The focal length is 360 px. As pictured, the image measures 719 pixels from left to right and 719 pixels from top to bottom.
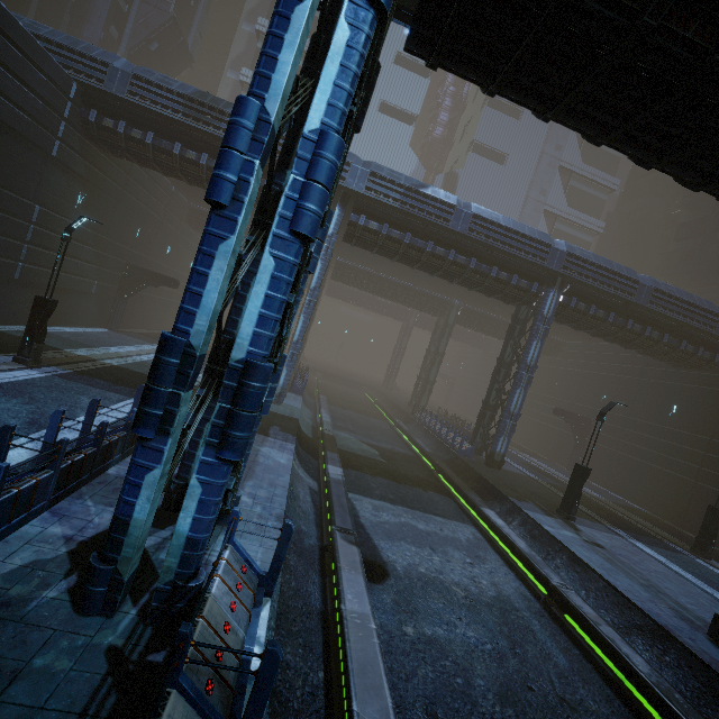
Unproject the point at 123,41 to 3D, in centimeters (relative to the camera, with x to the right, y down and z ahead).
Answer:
(-2298, -3095, 3494)

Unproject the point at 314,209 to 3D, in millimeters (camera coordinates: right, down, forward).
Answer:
(-570, -1877, 4500)

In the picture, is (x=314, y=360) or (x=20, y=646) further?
(x=314, y=360)

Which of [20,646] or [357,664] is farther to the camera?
[357,664]

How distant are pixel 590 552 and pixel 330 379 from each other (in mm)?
38350

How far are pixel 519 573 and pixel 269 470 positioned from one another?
8690 mm

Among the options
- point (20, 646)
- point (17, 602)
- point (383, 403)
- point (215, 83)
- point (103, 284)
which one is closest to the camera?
point (20, 646)

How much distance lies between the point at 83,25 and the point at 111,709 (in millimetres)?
48974

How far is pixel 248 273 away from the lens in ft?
22.8

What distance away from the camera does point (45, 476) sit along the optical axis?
228 inches

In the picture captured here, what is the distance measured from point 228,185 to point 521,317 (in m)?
23.0

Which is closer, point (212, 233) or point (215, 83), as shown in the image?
point (212, 233)

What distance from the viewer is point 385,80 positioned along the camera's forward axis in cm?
4347

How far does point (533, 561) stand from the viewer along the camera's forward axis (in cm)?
1138

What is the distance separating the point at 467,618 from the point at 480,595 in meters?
1.33

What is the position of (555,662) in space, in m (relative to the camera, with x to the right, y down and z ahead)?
(4.46, 6.90, 8.19)

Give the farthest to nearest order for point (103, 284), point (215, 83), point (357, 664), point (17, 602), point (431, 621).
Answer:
point (215, 83) → point (103, 284) → point (431, 621) → point (357, 664) → point (17, 602)

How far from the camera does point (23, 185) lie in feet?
52.4

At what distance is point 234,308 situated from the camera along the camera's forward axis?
6984 mm

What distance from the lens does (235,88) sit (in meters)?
44.1

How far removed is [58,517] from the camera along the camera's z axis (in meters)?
6.03

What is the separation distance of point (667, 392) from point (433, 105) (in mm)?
80228

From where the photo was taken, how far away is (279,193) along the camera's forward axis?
693cm
